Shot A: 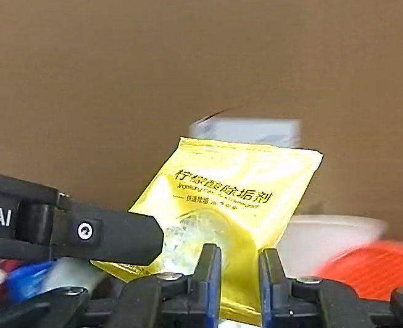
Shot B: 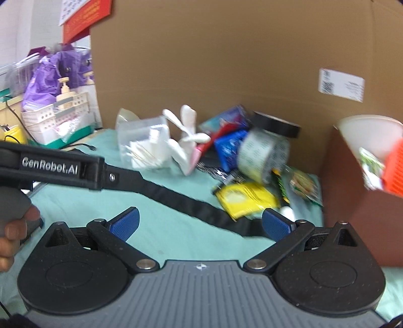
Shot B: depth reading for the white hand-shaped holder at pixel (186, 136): 12.5 inches
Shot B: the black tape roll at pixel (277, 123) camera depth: 9.5 inches
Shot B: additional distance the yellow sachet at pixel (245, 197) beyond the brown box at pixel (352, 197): 4.3 inches
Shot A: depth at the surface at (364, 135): 13.3 inches
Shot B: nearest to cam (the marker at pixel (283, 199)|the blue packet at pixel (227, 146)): The marker
